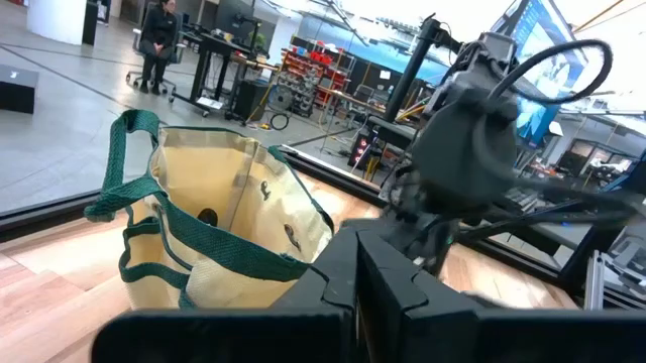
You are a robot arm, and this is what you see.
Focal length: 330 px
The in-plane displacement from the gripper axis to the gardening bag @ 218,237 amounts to 6.7 centimetres left and 3.0 centimetres down.
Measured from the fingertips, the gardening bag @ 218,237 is 9.3 centimetres away.
